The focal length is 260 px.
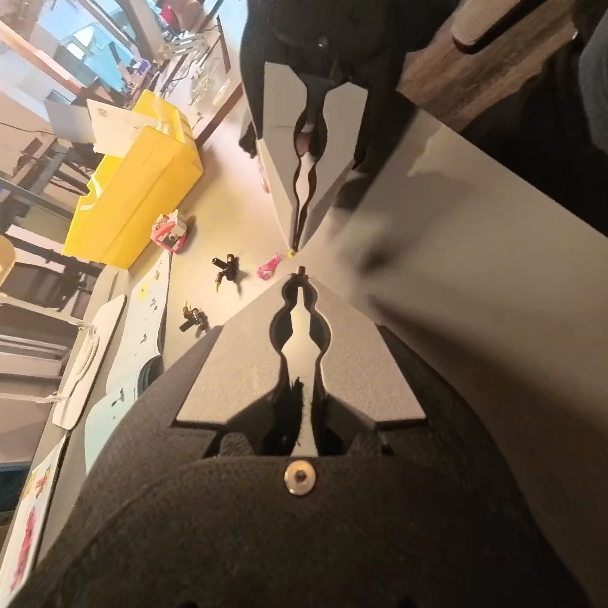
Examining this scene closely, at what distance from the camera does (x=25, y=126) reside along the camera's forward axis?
4442mm

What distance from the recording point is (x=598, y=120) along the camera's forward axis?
0.163 m

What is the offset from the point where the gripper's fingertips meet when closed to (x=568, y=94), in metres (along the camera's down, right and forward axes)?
(-0.140, 0.195, 0.036)

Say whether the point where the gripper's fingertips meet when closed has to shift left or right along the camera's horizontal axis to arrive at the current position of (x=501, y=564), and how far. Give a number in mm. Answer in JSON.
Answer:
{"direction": "right", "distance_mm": 31}

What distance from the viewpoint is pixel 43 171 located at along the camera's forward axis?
1.939 metres

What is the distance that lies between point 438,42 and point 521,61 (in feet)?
1.566

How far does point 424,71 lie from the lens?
3.829 feet

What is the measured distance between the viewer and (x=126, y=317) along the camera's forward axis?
0.422m

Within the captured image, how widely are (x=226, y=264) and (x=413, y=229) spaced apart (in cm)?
17.4

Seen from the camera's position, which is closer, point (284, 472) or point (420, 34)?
point (284, 472)

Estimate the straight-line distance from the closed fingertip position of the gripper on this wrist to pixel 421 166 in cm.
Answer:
10.5

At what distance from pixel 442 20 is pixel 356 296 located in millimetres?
239

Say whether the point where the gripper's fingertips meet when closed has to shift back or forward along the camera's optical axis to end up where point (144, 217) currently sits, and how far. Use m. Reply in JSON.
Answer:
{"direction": "forward", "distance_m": 0.309}

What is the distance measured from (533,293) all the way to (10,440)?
173.43 inches

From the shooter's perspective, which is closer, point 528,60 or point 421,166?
point 421,166

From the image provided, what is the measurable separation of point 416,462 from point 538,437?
66 millimetres

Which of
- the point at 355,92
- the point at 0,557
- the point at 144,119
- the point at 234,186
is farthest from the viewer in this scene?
the point at 144,119

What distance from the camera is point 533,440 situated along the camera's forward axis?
0.089 metres

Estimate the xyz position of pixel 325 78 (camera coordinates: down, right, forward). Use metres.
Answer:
(-0.141, 0.013, 0.160)

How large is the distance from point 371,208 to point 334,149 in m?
0.045

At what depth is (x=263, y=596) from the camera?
0.122 ft

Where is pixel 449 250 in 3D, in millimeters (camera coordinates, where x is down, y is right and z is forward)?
(-27, 75, 132)

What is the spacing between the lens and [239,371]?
78mm

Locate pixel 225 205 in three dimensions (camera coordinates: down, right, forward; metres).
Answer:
(-0.129, -0.102, 0.334)

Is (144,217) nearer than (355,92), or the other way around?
(355,92)

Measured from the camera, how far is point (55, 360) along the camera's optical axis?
3.442m

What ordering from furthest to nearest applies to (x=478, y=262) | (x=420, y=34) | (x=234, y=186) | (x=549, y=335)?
1. (x=234, y=186)
2. (x=420, y=34)
3. (x=478, y=262)
4. (x=549, y=335)
